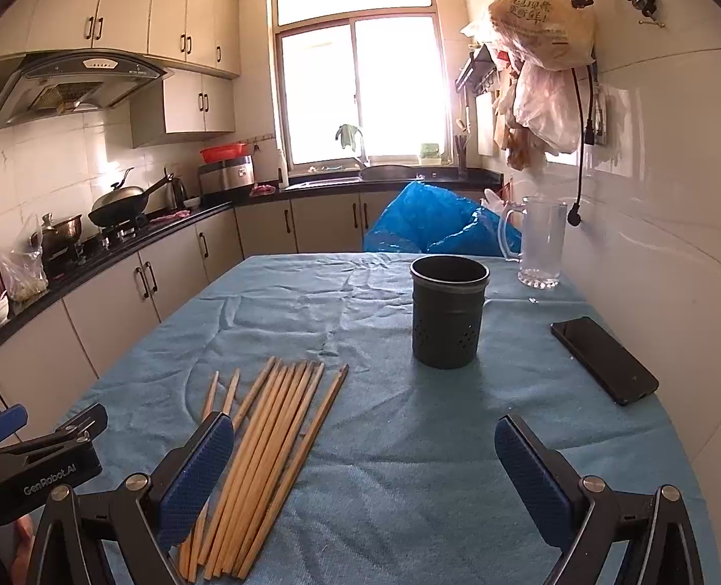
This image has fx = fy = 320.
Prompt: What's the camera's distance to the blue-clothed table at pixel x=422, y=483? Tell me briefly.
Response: Somewhere near 19.8cm.

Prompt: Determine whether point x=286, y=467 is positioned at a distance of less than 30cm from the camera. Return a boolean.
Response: True

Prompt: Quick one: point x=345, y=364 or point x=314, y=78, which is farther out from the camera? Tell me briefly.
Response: I'd go with point x=314, y=78.

